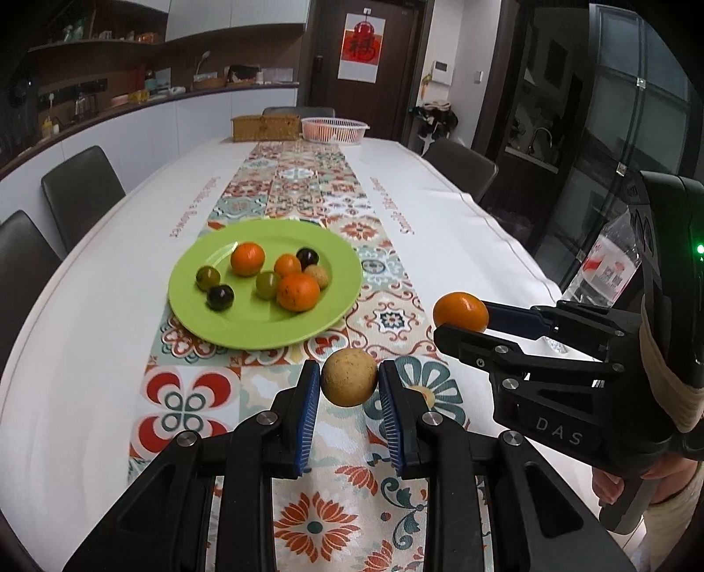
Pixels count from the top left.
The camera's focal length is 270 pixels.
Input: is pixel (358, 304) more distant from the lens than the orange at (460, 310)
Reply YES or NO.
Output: YES
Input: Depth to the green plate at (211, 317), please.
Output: 9.2 inches
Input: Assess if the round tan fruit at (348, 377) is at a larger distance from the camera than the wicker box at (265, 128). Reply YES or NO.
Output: NO
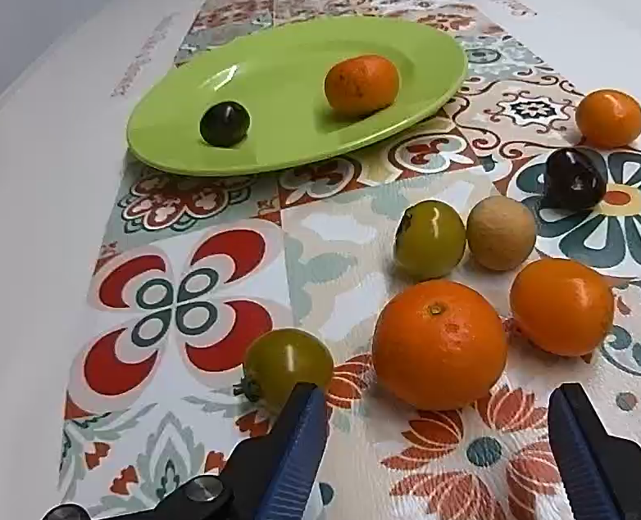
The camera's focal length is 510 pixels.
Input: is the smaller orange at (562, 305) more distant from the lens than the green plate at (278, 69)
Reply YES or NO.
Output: NO
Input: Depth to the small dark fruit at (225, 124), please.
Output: 10.5 inches
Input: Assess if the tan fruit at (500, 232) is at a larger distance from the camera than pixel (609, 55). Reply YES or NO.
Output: NO
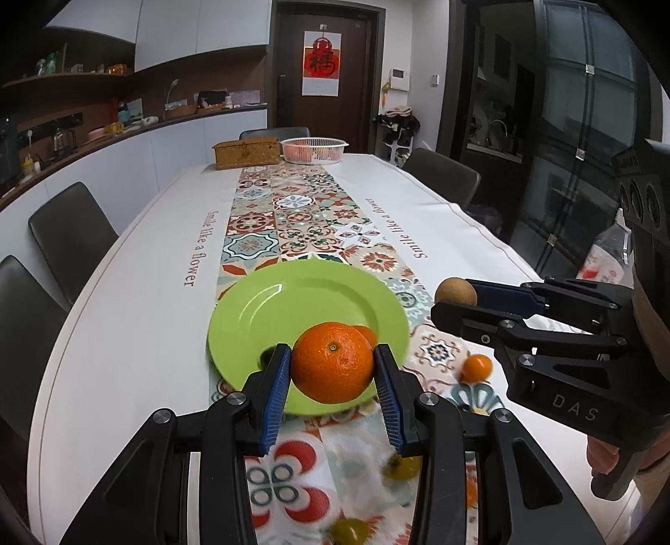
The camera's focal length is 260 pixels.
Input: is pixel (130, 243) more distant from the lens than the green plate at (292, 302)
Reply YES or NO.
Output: YES
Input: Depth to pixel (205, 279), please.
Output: 13.7 inches
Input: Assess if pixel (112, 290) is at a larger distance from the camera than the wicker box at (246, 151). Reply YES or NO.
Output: NO
